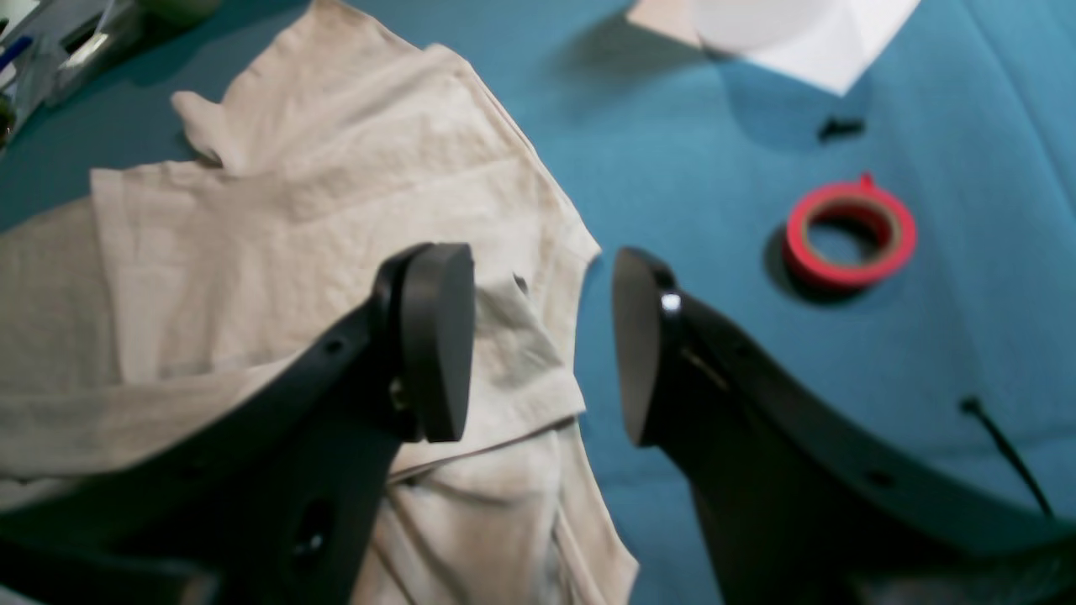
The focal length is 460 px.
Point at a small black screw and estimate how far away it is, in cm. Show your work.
Pixel: (841, 127)
Opposite edges: (819, 132), (863, 121)
Size in the image = sqrt((863 - 819)**2 + (132 - 121)**2) = 45 px
Actual size ~ 2.2 cm
Depth = focal length * actual size / size in the image = 460 * 2.2 / 45 = 22.5 cm
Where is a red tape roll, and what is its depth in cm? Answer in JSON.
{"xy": [848, 234], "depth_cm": 21.8}
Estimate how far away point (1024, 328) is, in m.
0.190
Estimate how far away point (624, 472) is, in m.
0.207
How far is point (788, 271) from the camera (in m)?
0.221
